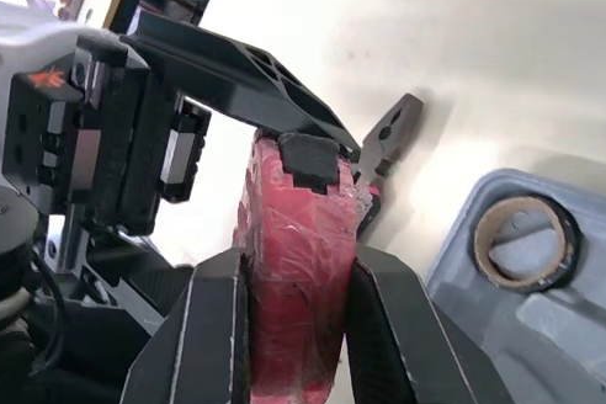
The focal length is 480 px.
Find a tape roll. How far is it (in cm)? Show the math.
Location: (558, 270)
Opposite edges: (527, 196), (527, 292)
Size in the image = 292 - 196 = 96 px
True size ≈ 4.0 cm
Distance = focal length · true size / size in the image = 480 · 4.0 / 96 = 20.0 cm
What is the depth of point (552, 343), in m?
0.180
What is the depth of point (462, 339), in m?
0.066
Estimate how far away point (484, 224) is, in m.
0.208
